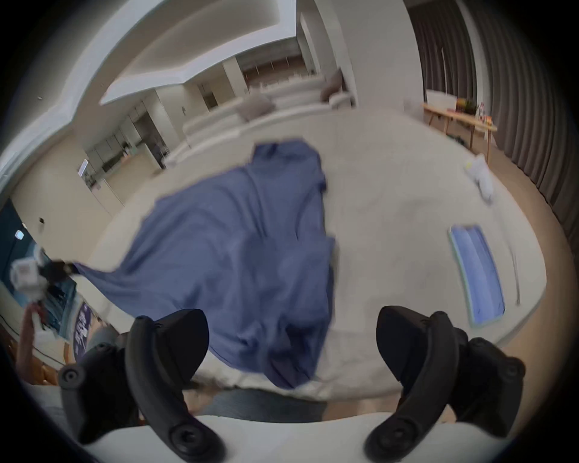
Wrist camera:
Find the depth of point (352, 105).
From the lens, point (352, 105) is about 1.437 m away.
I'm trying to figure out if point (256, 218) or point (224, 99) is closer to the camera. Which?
When point (256, 218) and point (224, 99) are compared by distance to the camera, the closer is point (256, 218).
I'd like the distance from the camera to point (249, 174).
Looking through the camera, point (249, 174) is about 0.390 m away.
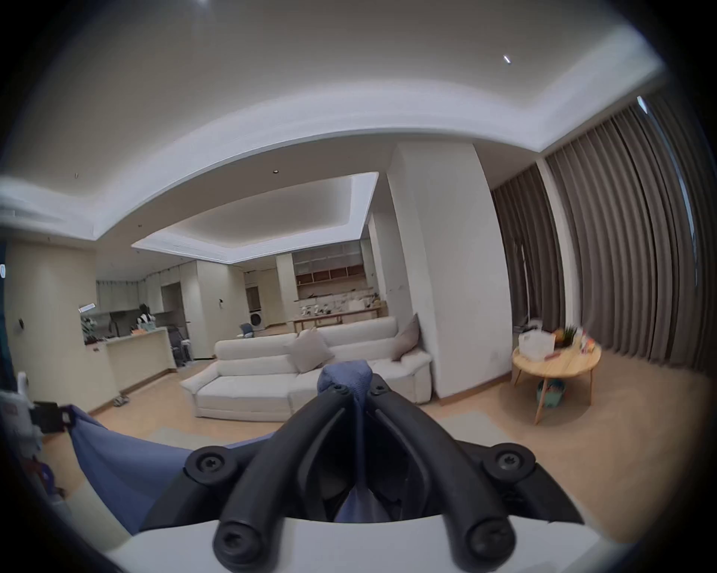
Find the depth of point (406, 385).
From the lens, point (406, 385) is about 1.712 m away.
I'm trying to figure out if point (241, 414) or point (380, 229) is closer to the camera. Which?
When point (241, 414) and point (380, 229) are compared by distance to the camera, the closer is point (241, 414).
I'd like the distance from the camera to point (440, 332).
Looking through the camera, point (440, 332) is about 1.606 m away.
